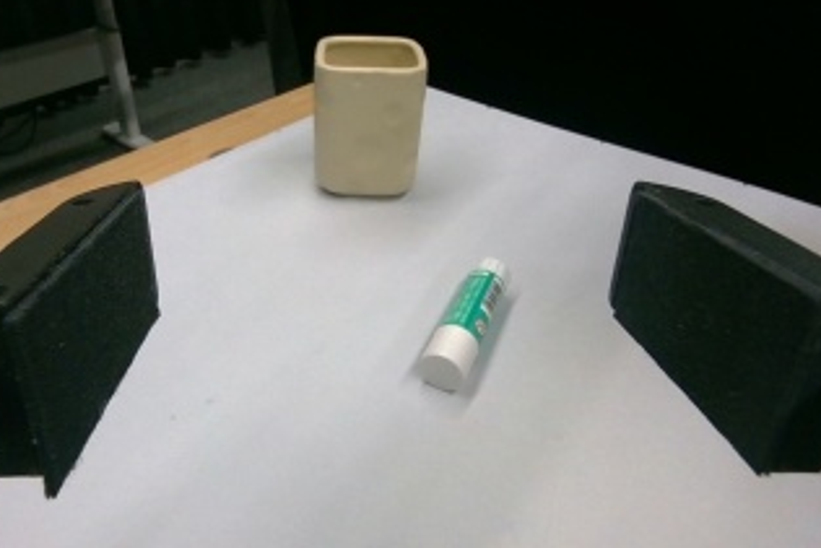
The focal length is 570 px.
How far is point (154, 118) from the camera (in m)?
2.12
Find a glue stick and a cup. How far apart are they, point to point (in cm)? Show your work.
Glue stick: at (448, 359), depth ≈ 29.1 cm
Cup: at (359, 144), depth ≈ 42.4 cm
Difference across the image ≈ 14.0 cm
Depth difference = 42.4 − 29.1 = 13.3 cm
Distance = √(difference across the image² + depth difference²) = √(14.0² + 13.3²) = 19.3 cm
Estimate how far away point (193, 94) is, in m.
2.31
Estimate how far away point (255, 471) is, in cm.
26.4
